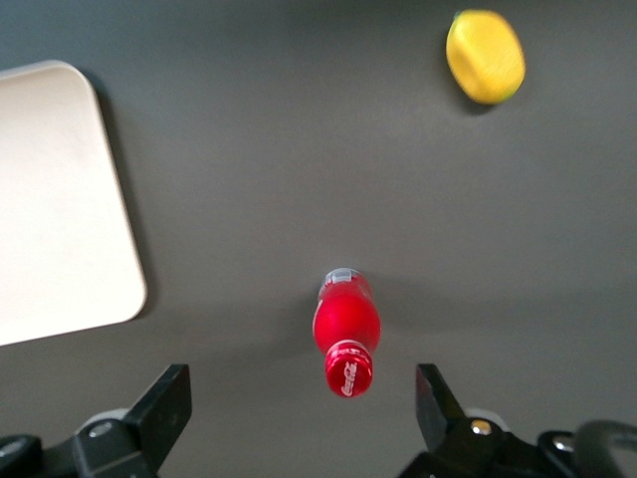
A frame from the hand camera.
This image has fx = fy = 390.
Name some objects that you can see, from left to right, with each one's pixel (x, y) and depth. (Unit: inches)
- white tray: [69, 260]; 15.8 in
- red bottle: [346, 327]; 9.9 in
- yellow lemon: [485, 56]; 13.2 in

